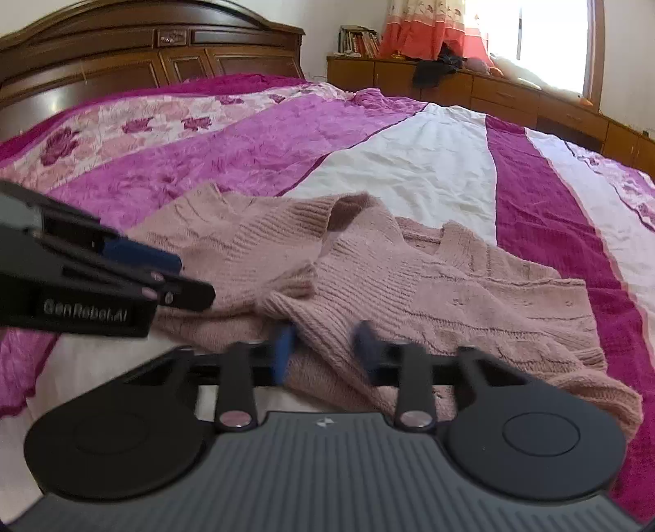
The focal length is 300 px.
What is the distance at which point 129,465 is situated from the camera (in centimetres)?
3.6

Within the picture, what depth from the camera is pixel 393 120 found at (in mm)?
888

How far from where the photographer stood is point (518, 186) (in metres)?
0.460

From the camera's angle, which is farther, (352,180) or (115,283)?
(352,180)

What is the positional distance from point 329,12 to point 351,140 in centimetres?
225.4

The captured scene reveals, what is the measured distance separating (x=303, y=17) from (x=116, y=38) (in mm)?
1511

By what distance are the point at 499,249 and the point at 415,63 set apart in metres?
2.219

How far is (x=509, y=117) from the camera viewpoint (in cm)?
178.1

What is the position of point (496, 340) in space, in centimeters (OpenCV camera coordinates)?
(9.8, 4.9, 15.3)

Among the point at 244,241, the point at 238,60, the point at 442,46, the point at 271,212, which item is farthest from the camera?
the point at 442,46

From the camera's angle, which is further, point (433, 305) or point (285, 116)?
point (285, 116)

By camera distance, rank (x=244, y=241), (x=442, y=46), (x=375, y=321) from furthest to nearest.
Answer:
(x=442, y=46)
(x=244, y=241)
(x=375, y=321)

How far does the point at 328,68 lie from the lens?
7.338 ft

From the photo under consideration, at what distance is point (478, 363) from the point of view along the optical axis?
0.077m

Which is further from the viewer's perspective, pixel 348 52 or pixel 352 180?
pixel 348 52

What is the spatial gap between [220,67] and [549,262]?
1.461 metres

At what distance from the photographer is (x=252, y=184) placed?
0.441 m

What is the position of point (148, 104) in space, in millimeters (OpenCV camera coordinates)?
(-494, -418, 668)

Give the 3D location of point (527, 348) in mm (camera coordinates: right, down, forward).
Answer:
(115, 53, 141)

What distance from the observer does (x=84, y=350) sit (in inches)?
6.39

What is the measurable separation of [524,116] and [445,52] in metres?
0.778

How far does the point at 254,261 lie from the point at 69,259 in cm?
14.1

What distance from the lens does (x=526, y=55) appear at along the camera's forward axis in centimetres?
180.9
